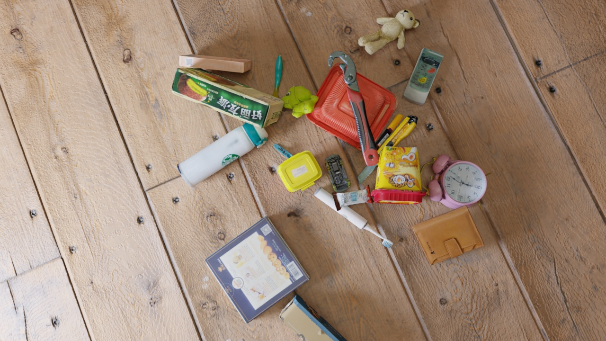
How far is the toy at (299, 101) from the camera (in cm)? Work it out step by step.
Edge pixels: (288, 89), (313, 111)
Actual span ~ 7.8 cm
Apparent span = sqrt((313 - 288)**2 + (111 - 89)**2) = 33 px
Focal length ~ 430 px
Depth = focal length * actual span / apparent span = 430 * 7.8 / 33 = 101.6 cm
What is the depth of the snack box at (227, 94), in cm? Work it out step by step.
Edge pixels: (174, 76), (279, 116)
Actual span ~ 26.5 cm
Apparent span = sqrt((279 - 174)**2 + (116 - 76)**2) = 112 px
Depth = focal length * actual span / apparent span = 430 * 26.5 / 112 = 101.7 cm
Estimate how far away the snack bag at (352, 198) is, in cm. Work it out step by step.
Edge pixels: (334, 202), (370, 193)
Actual span ~ 8.8 cm
Apparent span = sqrt((370 - 334)**2 + (202 - 193)**2) = 37 px
Depth = focal length * actual span / apparent span = 430 * 8.8 / 37 = 102.3 cm
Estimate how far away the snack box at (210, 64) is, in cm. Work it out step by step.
Edge pixels: (178, 59), (250, 67)
Actual span ~ 17.7 cm
Apparent span = sqrt((250 - 178)**2 + (67 - 59)**2) = 72 px
Depth = focal length * actual span / apparent span = 430 * 17.7 / 72 = 105.7 cm
